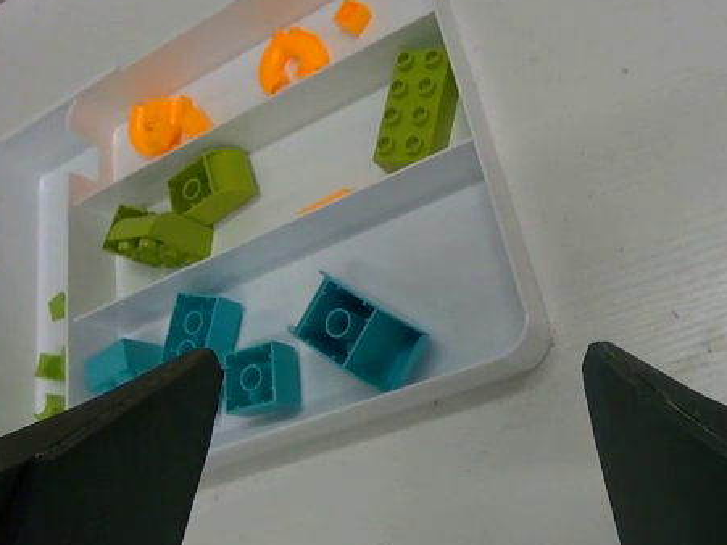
**Question:** As seen in the frame, should the larger lime green brick at (416, 104) be carried up or down to reach the white tray at (452, 257)?
**Answer:** down

**Question:** In this photo, which way must the larger lime green brick at (416, 104) travel vertically to reach the teal bricks at (358, 332): up or down?
**Answer:** down

**Question:** Is the larger lime green brick at (416, 104) narrow enough for a parallel gripper with a 6cm stroke? True or false?
**Answer:** True

